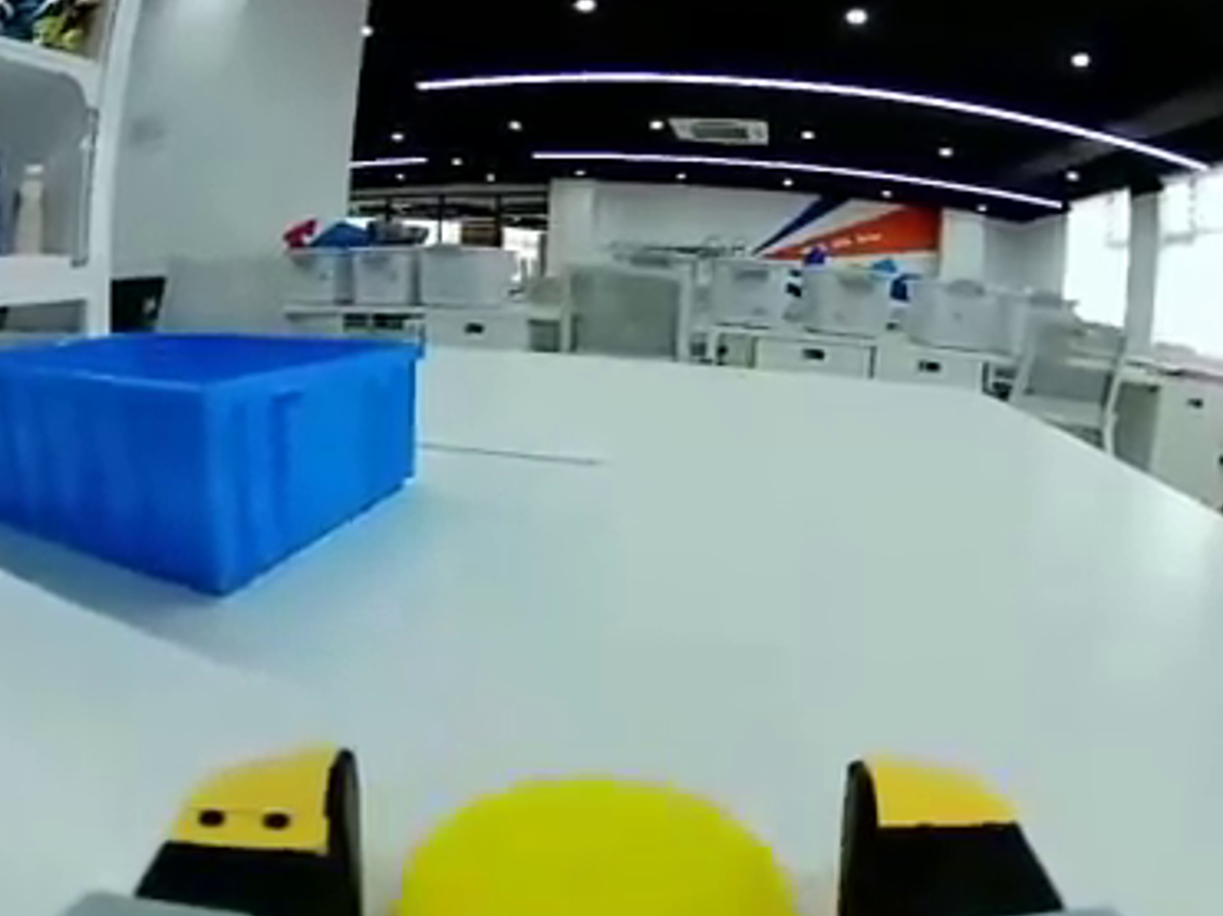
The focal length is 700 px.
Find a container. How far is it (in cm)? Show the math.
Position in the image: (463, 275)
Edges: (420, 275), (512, 275)
Span in the image = 512 − 420 = 92 px
Real span ≈ 37.5 cm
Distance from the camera = focal length × real span ÷ span in the image = 700 × 37.5 ÷ 92 = 285.3 cm
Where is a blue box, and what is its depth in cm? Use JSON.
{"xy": [189, 459], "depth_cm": 20.0}
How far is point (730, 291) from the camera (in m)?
2.323
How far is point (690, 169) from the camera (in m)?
5.341
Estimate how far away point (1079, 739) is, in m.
0.147
